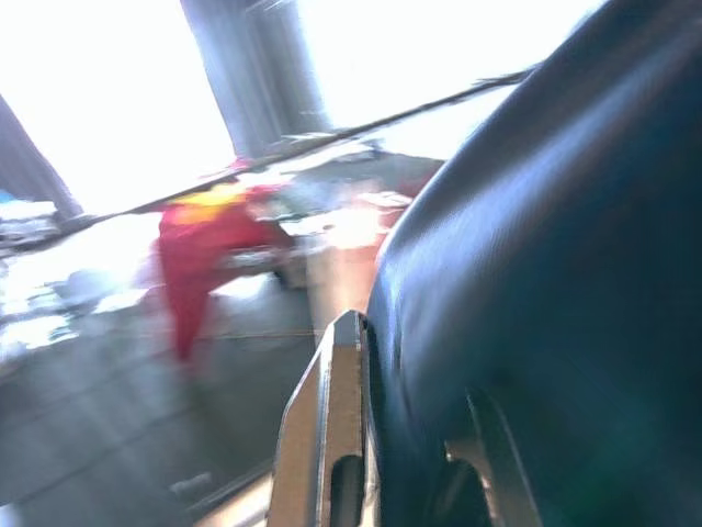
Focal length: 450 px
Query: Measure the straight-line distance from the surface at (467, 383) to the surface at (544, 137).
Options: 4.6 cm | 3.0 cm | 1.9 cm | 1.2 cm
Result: 4.6 cm
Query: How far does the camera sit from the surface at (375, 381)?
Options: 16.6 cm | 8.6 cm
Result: 8.6 cm
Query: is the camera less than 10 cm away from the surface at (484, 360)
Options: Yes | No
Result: Yes
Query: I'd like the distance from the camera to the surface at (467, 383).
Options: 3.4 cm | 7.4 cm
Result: 7.4 cm
